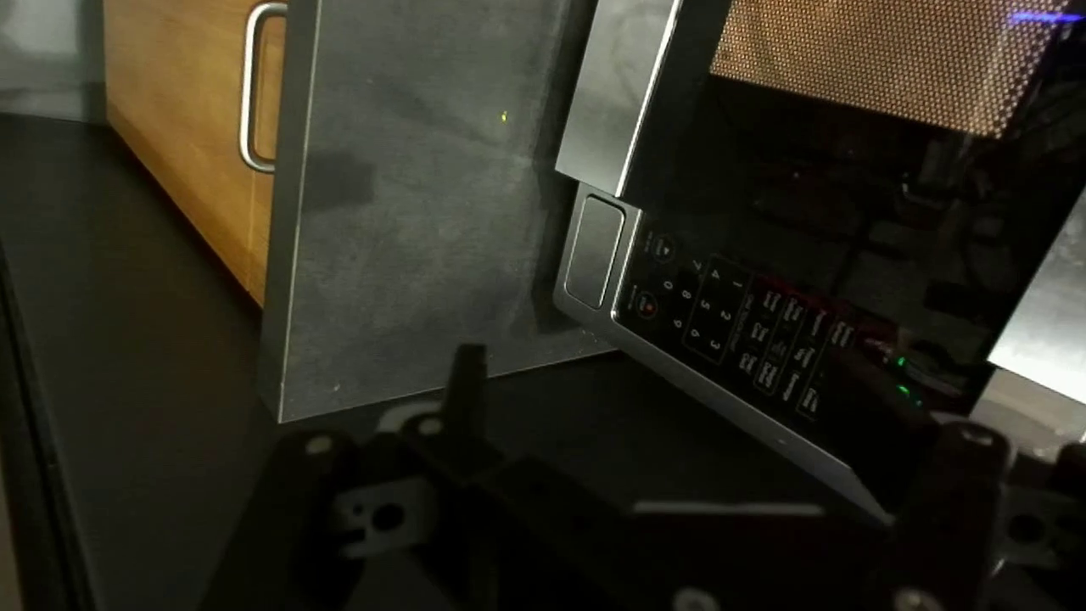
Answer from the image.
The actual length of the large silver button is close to 66 mm.
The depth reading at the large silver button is 392 mm.
